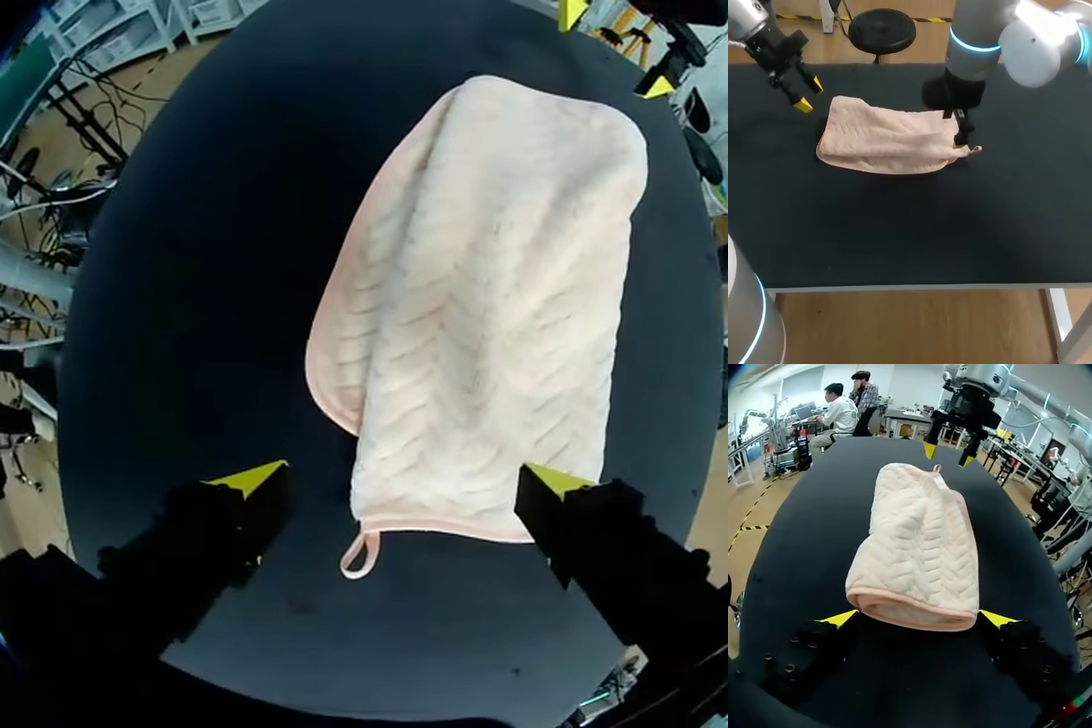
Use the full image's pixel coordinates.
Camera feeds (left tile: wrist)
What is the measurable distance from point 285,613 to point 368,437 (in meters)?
0.18

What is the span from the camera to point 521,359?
15.5 centimetres

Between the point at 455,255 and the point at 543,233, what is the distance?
53 mm

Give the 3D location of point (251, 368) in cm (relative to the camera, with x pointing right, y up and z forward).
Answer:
(-7.3, -0.3, 19.8)

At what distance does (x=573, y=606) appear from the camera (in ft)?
0.60

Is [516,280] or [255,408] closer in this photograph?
[516,280]

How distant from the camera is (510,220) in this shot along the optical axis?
0.486 feet

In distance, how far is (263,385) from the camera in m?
0.20

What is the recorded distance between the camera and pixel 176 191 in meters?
0.21

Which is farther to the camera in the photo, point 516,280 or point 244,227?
point 244,227

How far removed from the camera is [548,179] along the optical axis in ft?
0.48

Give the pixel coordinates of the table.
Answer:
[189, 230]

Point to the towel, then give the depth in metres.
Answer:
[500, 290], 0.151 metres

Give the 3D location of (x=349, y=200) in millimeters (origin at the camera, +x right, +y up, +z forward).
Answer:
(-13, 112, 201)

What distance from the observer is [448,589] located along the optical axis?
18.8 cm

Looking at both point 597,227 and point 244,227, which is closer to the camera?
point 597,227

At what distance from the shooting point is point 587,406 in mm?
160

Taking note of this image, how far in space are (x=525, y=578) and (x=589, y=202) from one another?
0.899ft
